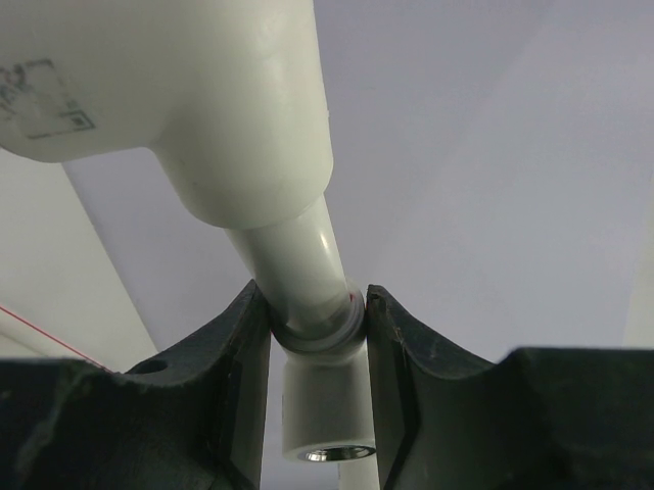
Distance of the surface at [486, 20] from the lens?
0.543 m
Distance of the surface at [140, 231] from the lens?
0.660 m
Distance of the surface at [536, 243] from the lens?
0.712 m
Distance of the surface at [91, 330] from the lens?
0.588 m
Distance of the surface at [584, 291] from the lens?
0.767 m
